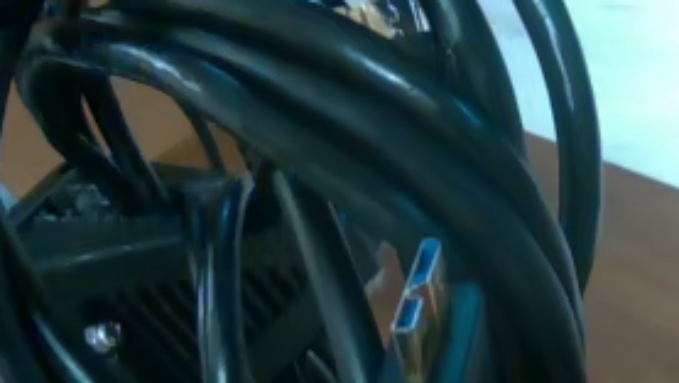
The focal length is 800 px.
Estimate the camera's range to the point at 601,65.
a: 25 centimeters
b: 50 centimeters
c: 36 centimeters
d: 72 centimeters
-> d
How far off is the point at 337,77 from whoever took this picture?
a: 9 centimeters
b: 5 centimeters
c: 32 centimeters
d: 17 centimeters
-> a
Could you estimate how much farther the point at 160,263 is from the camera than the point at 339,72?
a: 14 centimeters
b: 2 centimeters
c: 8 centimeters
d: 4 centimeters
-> c
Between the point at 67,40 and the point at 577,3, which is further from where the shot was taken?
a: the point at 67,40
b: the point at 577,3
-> b
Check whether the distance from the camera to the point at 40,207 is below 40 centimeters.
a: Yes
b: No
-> a
